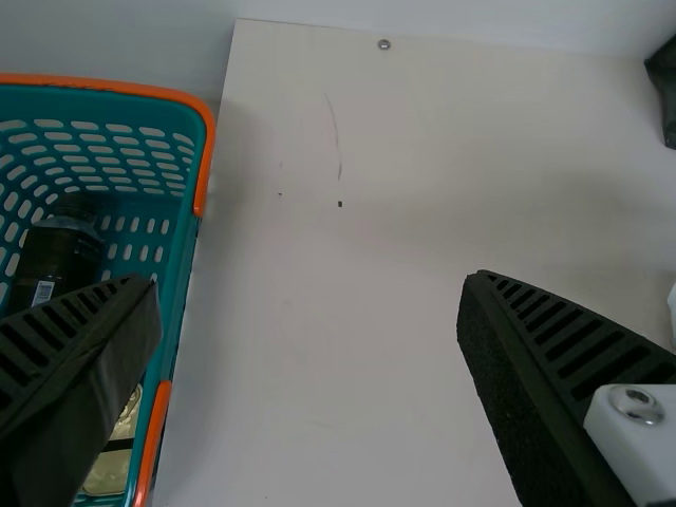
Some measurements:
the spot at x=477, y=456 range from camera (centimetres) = 32.8
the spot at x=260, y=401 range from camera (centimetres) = 33.0
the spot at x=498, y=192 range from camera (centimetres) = 41.4
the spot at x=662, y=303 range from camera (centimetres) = 38.5
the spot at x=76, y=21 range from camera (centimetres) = 47.8
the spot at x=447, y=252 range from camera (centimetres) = 38.7
